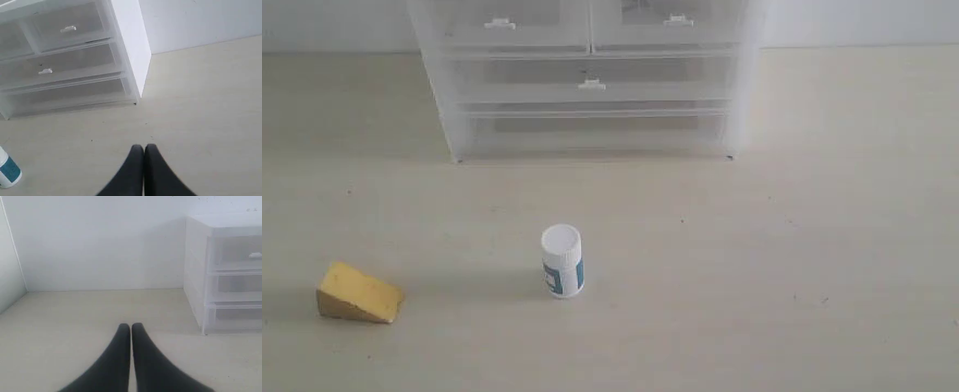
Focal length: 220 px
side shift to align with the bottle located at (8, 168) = Left: 21.6 cm.
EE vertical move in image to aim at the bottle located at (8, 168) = Down.
